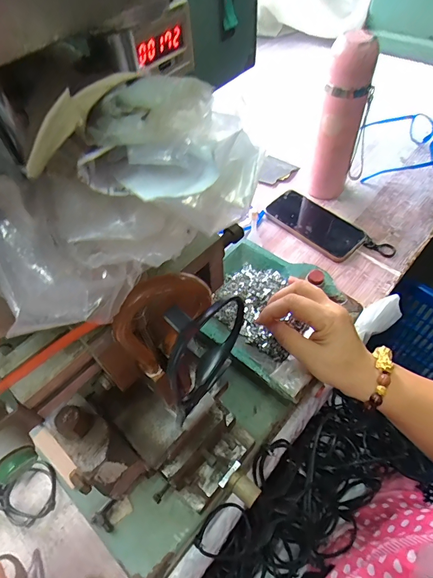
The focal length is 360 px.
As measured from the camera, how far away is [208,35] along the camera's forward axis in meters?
0.234

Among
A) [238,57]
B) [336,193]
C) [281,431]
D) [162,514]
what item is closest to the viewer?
[238,57]

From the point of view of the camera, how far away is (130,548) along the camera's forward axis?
1.077ft

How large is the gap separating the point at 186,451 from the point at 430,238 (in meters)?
0.517

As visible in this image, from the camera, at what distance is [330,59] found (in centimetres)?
51.6

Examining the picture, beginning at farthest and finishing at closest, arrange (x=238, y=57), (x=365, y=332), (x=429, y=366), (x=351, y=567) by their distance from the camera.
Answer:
(x=429, y=366)
(x=365, y=332)
(x=351, y=567)
(x=238, y=57)

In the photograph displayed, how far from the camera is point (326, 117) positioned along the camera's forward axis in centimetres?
52.8

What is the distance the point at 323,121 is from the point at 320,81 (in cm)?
5.6

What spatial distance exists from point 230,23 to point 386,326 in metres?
0.421

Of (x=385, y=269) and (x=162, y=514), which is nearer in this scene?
(x=162, y=514)

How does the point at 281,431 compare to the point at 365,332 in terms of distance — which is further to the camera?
the point at 365,332

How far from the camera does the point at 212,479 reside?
0.331 meters

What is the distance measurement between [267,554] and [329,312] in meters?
0.288

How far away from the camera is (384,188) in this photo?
65.5 cm

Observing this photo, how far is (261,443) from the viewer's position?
0.375 meters

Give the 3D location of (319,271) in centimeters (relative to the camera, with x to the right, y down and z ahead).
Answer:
(12.8, -2.2, 44.6)

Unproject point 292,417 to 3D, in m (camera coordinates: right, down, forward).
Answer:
(0.090, 0.151, 0.422)

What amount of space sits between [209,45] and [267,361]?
11.69 inches

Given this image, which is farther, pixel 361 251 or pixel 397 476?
pixel 361 251

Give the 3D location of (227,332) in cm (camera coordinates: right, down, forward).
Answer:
(1.3, 5.2, 42.3)

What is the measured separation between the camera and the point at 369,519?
0.415 metres

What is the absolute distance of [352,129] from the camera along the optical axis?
0.559 m

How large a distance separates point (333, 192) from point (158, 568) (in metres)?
0.602
